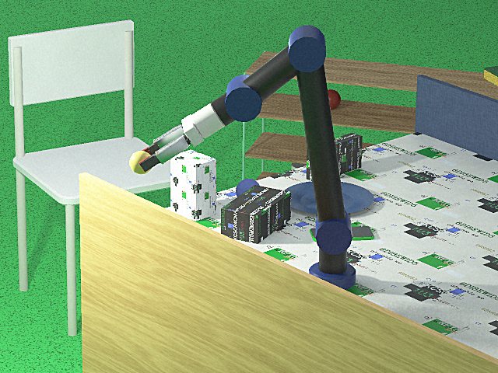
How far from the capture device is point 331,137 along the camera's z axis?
4.86 meters

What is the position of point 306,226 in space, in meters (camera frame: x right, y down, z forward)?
(0.146, 0.102, 5.337)

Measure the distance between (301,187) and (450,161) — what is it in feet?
1.60

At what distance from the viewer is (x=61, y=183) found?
636.5cm

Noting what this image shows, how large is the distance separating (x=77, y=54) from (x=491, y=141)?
1.46 m

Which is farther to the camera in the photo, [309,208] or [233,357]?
[309,208]

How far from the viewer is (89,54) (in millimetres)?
6584

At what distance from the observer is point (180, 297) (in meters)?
5.02

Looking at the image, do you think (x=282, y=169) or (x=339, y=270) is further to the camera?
(x=282, y=169)

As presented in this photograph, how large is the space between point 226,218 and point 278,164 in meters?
2.62

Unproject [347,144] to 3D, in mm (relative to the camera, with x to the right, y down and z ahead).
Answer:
(267, -113, 5675)

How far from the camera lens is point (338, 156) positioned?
566.3 cm

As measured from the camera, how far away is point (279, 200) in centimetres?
529.8

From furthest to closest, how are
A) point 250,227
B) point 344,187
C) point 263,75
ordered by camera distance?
point 344,187
point 250,227
point 263,75

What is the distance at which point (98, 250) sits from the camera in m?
5.24

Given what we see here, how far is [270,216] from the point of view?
526.2 centimetres

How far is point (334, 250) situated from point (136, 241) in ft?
1.67

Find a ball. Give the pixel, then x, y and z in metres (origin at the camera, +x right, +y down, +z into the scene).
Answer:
(136, 161), at (-0.262, -0.059, 4.885)
